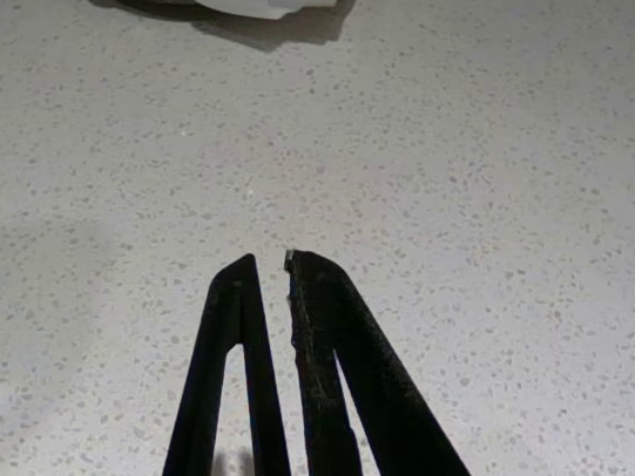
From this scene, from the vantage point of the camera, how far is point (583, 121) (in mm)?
401

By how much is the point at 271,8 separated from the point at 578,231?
0.181 metres

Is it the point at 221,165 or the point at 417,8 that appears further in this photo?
the point at 417,8

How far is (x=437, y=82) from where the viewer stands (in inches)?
16.15

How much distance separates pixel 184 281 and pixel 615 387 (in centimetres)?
18.0

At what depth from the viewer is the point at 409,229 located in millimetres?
352

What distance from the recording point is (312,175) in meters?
0.367

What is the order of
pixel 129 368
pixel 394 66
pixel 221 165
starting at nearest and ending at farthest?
pixel 129 368, pixel 221 165, pixel 394 66

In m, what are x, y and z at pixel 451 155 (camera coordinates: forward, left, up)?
(0.381, -0.063, 0.039)

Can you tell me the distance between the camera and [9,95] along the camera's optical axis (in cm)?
38.5

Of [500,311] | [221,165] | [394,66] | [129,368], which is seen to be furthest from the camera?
[394,66]

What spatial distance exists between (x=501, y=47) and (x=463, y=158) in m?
0.085

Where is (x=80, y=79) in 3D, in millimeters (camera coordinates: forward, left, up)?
(395, 125, 83)

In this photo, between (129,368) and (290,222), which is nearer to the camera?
(129,368)

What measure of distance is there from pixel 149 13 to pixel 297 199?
15.5 centimetres

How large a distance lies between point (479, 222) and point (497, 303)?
0.043 meters

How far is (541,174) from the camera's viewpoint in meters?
0.378

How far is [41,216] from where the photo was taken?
1.118 ft

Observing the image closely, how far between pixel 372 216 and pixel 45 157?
0.159 metres

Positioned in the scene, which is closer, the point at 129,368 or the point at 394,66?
the point at 129,368

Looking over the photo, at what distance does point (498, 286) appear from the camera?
1.107 feet

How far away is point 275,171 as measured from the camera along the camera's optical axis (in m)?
0.366

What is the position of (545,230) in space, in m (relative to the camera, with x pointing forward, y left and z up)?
(0.358, -0.101, 0.003)
